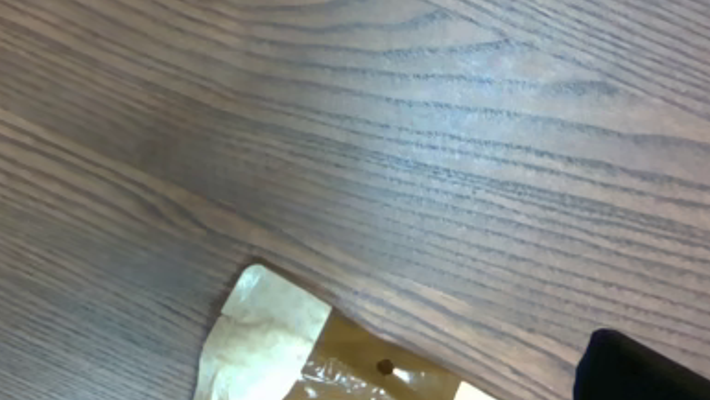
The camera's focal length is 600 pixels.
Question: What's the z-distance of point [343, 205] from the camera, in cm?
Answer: approximately 27.9cm

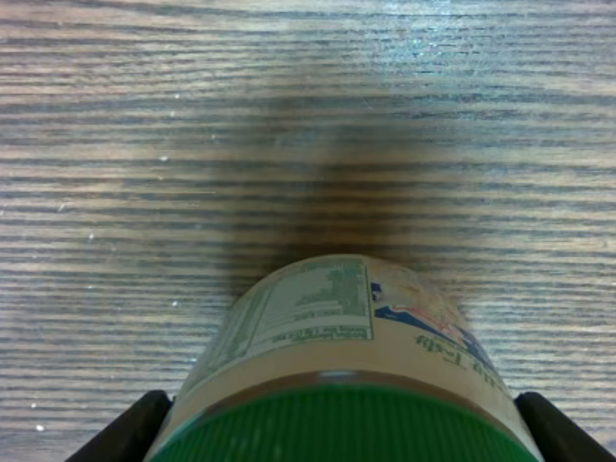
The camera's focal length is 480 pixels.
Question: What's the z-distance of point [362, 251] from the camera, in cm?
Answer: approximately 12.0cm

